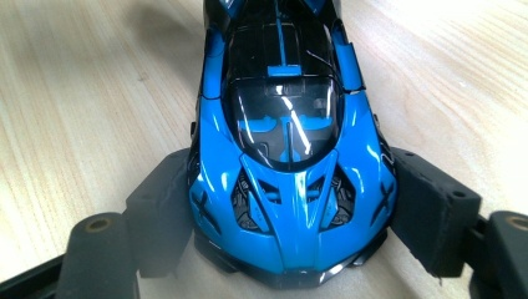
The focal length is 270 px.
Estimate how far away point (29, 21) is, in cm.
16.7
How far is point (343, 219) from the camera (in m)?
0.071
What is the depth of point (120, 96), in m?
0.134
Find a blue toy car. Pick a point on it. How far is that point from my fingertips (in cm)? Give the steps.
Where the fingertips would meet: pixel (285, 165), depth ≈ 11.2 cm
Blue toy car: pixel (294, 188), depth ≈ 7.2 cm
Forward = object depth - fingertip depth = 7.2 - 11.2 = -4.0 cm
Right of the fingertips ≈ -0.1 cm
Down from the fingertips ≈ 0.4 cm
Distance = √(forward² + right² + down²) = √((-4.0)² + (-0.1)² + 0.4²) = 4.0 cm
